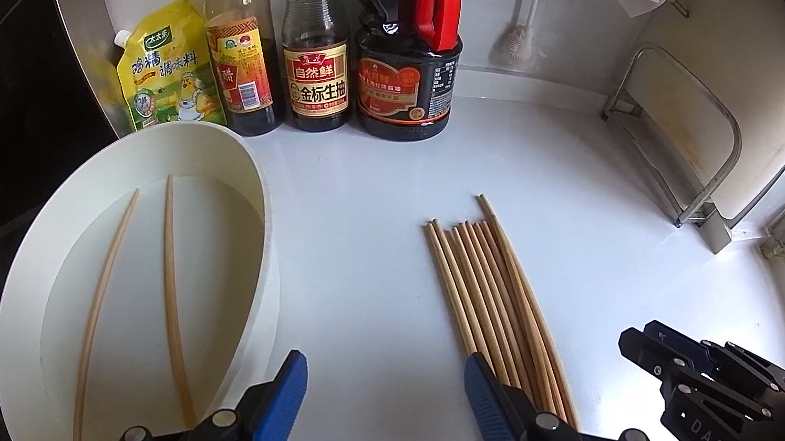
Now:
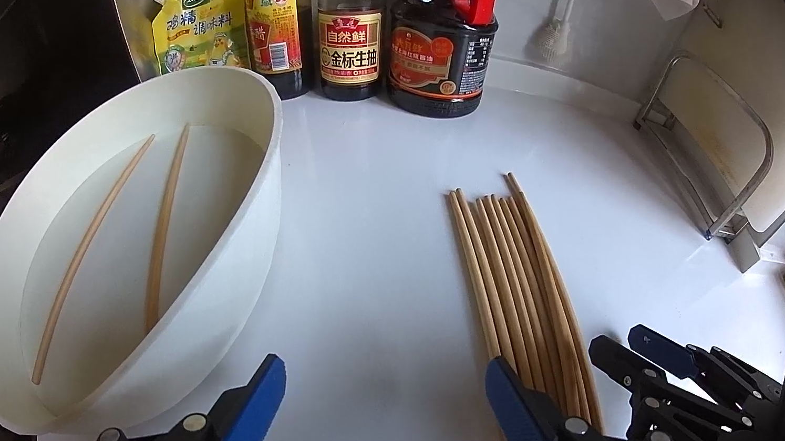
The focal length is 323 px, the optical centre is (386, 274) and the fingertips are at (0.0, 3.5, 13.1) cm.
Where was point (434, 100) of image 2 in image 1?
[404, 126]
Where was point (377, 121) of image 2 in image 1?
[351, 151]
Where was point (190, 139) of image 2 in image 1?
[176, 189]
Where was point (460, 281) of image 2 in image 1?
[441, 306]
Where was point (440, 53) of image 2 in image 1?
[407, 83]
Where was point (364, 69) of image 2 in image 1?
[334, 101]
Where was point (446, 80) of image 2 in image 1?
[415, 106]
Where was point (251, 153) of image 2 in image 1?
[237, 203]
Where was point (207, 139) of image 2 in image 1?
[192, 189]
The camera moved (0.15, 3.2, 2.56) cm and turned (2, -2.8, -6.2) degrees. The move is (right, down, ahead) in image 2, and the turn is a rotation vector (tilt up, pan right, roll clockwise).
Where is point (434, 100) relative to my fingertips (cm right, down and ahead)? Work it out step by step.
In image 1: (404, 126)
Lens distortion: too large to triangulate
Depth by eye ≈ 26.8 cm
Right of the camera ≈ 4.6 cm
Down from the camera ≈ -16.4 cm
From the fingertips = (right, down, depth) − fingertips = (4.6, -16.4, 26.8) − (0.0, 3.5, 13.1) = (4.6, -19.9, 13.7) cm
Would closing now pinch that exact spot? no
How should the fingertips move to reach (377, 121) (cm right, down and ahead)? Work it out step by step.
In image 1: (351, 151)
Lens distortion: too large to triangulate
Depth by eye ≈ 27.9 cm
Right of the camera ≈ -0.8 cm
Down from the camera ≈ -14.4 cm
From the fingertips = (right, down, depth) − fingertips = (-0.8, -14.4, 27.9) − (0.0, 3.5, 13.1) = (-0.8, -17.9, 14.8) cm
Would closing now pinch that exact spot? no
